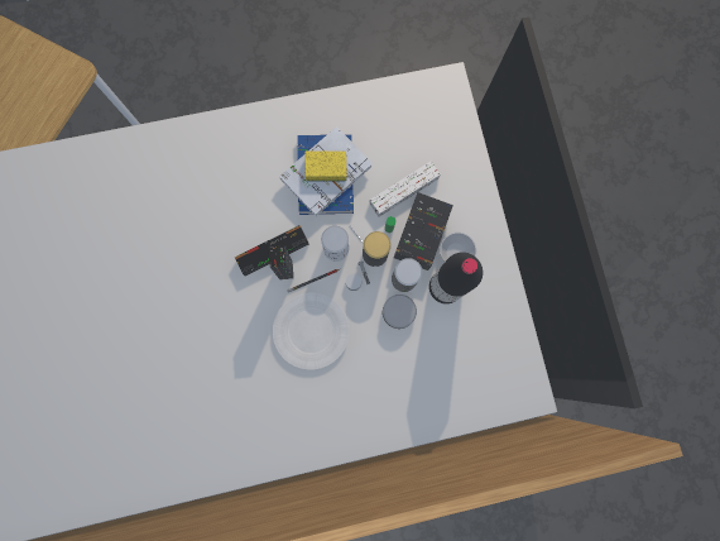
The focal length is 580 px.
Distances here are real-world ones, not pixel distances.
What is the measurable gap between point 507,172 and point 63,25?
78.04 inches

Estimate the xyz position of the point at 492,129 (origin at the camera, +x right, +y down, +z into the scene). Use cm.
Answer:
(42.6, -45.5, 187.2)

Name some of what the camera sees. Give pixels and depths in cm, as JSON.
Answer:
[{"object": "can", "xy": [399, 311], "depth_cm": 144.4}, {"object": "book", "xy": [326, 190], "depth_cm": 147.8}, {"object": "bottle", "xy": [456, 278], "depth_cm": 122.9}, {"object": "box", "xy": [404, 188], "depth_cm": 149.5}]

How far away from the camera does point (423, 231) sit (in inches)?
56.89

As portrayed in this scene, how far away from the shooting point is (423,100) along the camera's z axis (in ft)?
5.17

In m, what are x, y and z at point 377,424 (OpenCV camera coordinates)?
(0.042, 0.378, 1.431)

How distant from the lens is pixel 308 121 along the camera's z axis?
1.56 meters

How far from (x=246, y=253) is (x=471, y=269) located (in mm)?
583

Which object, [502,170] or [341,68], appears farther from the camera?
[341,68]

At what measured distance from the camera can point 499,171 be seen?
1885 millimetres

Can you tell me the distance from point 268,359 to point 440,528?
1.17m

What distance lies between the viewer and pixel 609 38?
2.53m

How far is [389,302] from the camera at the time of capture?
4.748ft

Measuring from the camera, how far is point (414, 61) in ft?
8.19

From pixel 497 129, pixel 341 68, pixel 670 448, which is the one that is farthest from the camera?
pixel 341 68

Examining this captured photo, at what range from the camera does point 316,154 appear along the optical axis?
145.6 cm

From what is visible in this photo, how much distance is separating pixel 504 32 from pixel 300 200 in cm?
155.4

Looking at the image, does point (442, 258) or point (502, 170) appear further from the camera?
point (502, 170)
